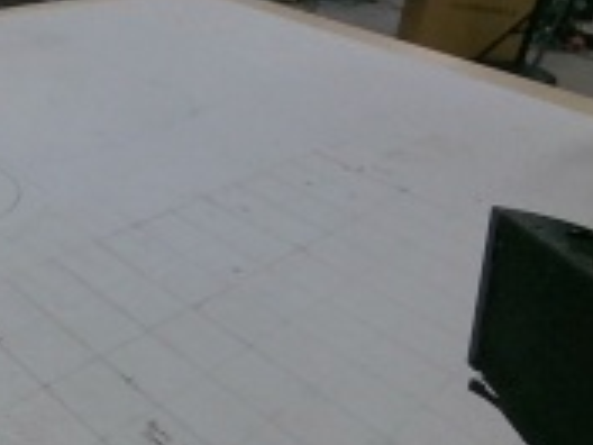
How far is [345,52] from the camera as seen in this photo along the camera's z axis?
1.709 ft

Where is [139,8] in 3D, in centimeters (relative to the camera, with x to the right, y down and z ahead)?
(-11.8, -16.3, 54.2)

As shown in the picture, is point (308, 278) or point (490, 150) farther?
point (490, 150)

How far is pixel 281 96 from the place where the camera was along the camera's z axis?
1.388 feet

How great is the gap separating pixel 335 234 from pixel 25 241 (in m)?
0.119

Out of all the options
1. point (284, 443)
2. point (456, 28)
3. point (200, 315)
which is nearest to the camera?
point (284, 443)

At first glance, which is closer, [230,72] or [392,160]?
[392,160]

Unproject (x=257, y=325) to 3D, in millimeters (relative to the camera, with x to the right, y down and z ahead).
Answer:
(-13, 32, 235)

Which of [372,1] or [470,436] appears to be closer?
[470,436]

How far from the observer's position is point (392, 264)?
0.928 feet

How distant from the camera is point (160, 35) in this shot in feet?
1.613

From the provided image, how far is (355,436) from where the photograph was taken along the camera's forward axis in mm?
202

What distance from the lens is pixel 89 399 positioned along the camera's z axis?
7.50 inches

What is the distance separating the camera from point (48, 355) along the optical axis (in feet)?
0.660

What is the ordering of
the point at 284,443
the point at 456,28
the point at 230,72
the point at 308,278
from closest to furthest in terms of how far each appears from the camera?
the point at 284,443
the point at 308,278
the point at 230,72
the point at 456,28

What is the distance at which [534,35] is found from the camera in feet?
9.173

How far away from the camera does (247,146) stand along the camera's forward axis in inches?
13.86

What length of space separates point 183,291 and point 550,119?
11.70 inches

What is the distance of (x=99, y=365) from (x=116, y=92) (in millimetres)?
217

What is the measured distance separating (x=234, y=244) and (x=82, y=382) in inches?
3.67

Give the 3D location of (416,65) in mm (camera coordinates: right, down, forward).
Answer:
(76, -105, 519)

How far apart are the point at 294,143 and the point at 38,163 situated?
0.420 ft
